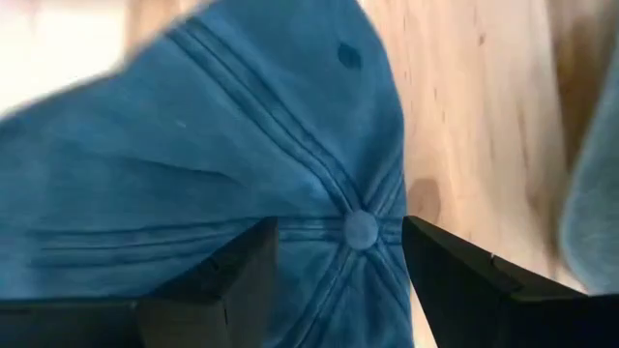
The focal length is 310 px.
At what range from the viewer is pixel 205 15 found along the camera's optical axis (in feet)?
0.448

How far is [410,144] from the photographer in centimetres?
14.8

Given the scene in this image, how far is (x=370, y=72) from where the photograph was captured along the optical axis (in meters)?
0.147

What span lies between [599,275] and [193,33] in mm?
200

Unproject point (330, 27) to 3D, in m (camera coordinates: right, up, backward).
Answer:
(0.007, 0.069, -0.145)

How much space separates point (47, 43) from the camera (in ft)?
0.561

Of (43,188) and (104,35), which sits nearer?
(43,188)

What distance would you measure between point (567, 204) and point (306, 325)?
0.118 m

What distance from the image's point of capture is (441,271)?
80 millimetres

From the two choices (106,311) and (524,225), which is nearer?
(106,311)

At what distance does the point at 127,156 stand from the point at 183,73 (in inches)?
1.77

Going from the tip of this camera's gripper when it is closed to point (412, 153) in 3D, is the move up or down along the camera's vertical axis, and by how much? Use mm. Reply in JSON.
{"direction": "up", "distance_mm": 29}

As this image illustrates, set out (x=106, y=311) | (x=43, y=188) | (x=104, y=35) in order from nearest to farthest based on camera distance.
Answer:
(x=106, y=311) < (x=43, y=188) < (x=104, y=35)

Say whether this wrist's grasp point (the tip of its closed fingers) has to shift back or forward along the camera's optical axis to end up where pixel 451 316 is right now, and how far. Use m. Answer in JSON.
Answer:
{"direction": "back", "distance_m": 0.033}

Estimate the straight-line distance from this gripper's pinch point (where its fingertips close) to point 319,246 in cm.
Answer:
3.6

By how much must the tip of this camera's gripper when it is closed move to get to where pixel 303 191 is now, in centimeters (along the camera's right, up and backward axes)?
(-1.6, 1.1, -3.3)

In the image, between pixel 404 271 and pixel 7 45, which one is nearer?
pixel 404 271

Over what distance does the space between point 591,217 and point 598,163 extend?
0.069 feet

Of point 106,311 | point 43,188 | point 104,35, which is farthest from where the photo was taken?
point 104,35

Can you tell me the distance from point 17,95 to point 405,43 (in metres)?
0.209

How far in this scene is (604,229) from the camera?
119 mm

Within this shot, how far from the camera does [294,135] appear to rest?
0.462 ft

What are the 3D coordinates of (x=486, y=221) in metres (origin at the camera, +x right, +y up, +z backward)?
(0.078, -0.021, -0.143)

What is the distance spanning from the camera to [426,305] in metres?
0.089

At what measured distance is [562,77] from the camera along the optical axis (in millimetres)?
143

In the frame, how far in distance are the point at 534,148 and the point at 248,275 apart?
5.53 inches

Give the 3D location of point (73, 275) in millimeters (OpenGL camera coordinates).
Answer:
(-105, -44, -135)
